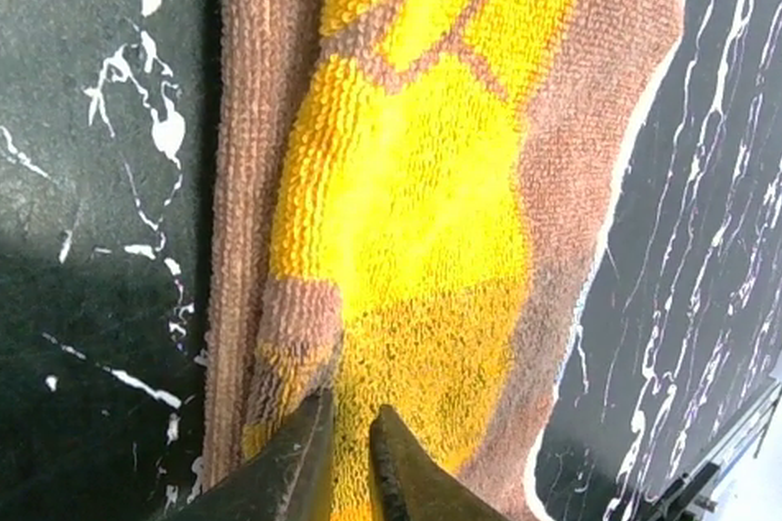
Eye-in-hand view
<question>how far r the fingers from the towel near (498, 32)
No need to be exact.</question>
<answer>Around 0.08 metres</answer>
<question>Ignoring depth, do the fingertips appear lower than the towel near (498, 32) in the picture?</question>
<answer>Yes</answer>
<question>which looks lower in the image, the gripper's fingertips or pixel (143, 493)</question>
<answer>Pixel (143, 493)</answer>
